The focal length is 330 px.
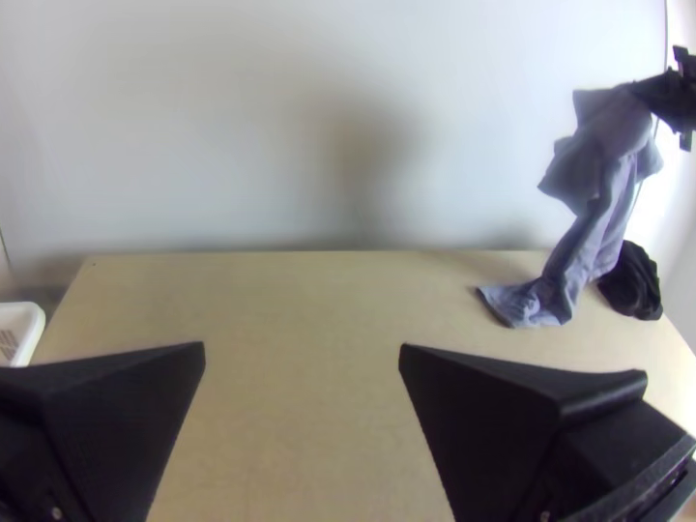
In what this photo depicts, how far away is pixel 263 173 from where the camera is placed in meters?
0.559

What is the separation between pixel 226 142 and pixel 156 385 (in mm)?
524

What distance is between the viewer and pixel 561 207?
765mm

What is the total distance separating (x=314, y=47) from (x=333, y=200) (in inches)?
11.14

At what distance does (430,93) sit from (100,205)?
2.158 feet

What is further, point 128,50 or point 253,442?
point 128,50

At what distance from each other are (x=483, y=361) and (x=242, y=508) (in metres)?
0.251

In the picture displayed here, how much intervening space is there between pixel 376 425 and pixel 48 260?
2.496ft

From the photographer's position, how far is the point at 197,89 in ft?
1.465

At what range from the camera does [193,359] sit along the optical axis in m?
0.090

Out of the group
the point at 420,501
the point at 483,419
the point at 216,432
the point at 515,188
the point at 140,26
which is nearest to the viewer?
the point at 483,419

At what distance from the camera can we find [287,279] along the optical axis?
1.537 ft

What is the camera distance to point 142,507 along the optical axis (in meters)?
0.053

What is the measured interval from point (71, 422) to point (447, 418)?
0.086 meters

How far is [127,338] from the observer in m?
0.329

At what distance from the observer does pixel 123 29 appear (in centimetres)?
34.7

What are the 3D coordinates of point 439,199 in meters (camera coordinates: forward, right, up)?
(0.672, 0.193, 0.127)

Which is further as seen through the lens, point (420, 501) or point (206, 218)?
point (206, 218)

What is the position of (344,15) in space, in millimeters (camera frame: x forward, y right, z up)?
(431, 10, 393)

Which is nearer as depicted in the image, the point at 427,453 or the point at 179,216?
the point at 427,453

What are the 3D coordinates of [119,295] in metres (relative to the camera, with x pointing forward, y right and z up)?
(0.384, -0.316, -0.048)

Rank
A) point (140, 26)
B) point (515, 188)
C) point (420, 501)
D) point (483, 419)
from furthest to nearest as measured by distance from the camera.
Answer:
point (515, 188), point (140, 26), point (420, 501), point (483, 419)

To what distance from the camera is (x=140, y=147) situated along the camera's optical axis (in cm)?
47.2
